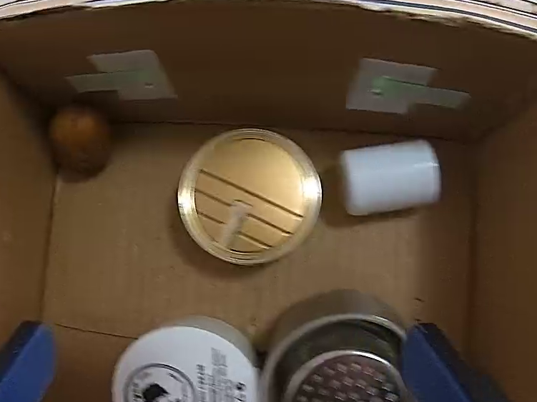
From the lens, the gold tin is about 20.6cm away.
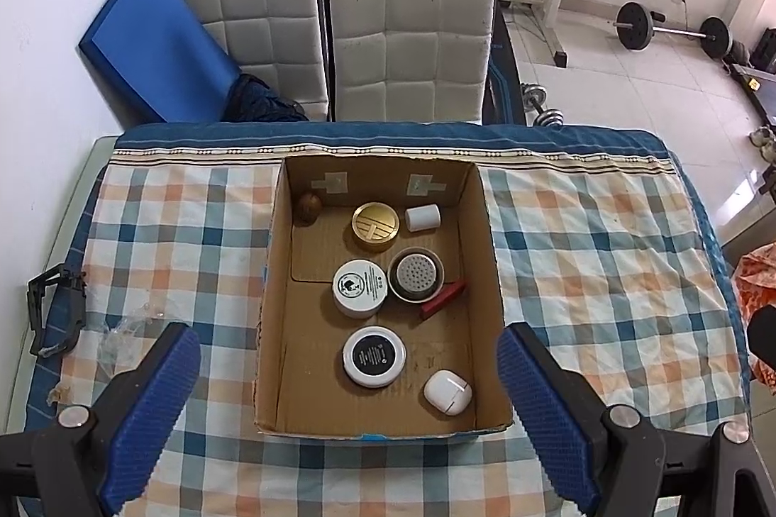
From the lens, the gold tin is about 60.8cm away.
